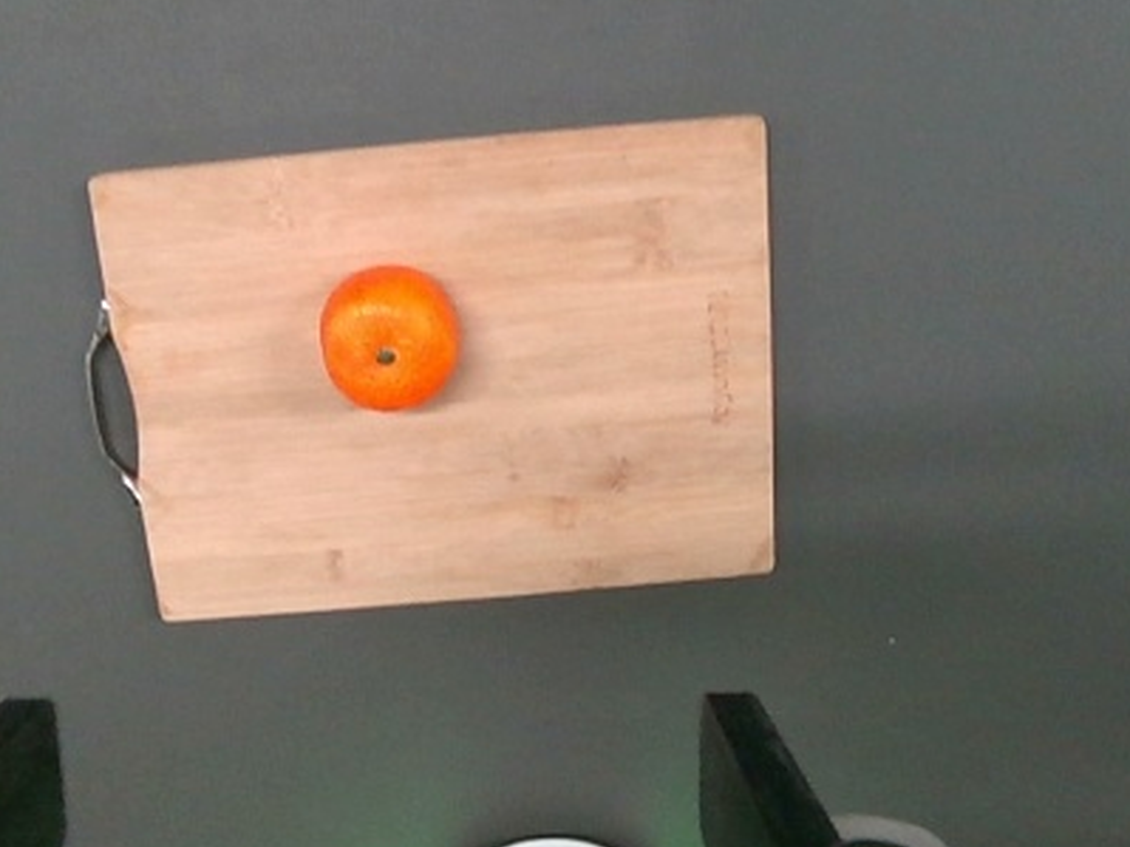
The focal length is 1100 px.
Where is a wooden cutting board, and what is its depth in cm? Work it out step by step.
Pixel: (593, 451)
Opposite edges: (134, 398), (768, 343)
Apparent size = √((768 − 134)² + (398 − 343)²) = 636 px
True size ≈ 32.1 cm
Distance from the camera = focal length × true size ÷ apparent size = 1100 × 32.1 ÷ 636 = 55.5 cm
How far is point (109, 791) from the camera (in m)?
0.619
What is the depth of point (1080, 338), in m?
0.562
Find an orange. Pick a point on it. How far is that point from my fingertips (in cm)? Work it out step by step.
Where the fingertips would meet: pixel (384, 767), depth ≈ 16.4 cm
Orange: pixel (392, 318), depth ≈ 49.5 cm
Ahead = object depth − fingertip depth = 49.5 − 16.4 = 33.1 cm
Right of the fingertips ≈ -1.7 cm
Down from the fingertips ≈ -7.7 cm
Distance = √(ahead² + right² + down²) = √(33.1² + (-1.7)² + (-7.7)²) = 34.0 cm
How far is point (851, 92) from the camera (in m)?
0.533
